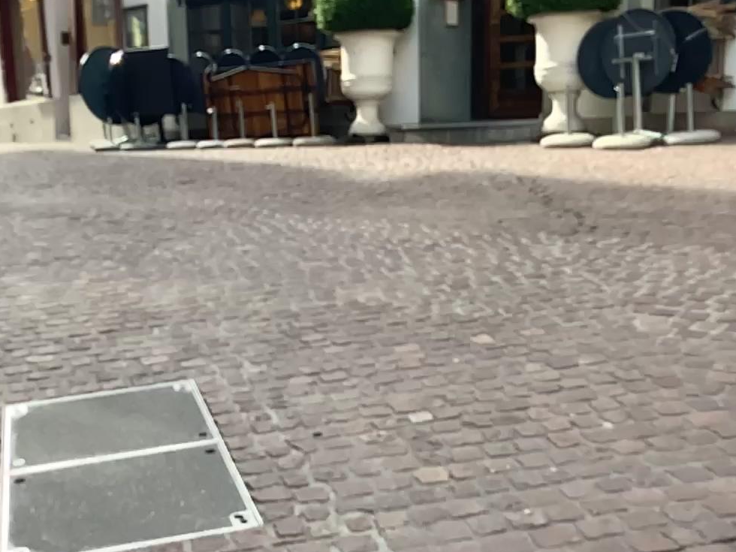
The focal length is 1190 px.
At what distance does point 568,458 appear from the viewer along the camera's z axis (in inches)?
131

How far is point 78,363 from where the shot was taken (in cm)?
451

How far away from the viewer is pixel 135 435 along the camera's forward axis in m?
3.70

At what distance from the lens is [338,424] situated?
12.2 feet

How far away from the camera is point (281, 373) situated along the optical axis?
168 inches

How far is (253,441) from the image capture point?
3.60m
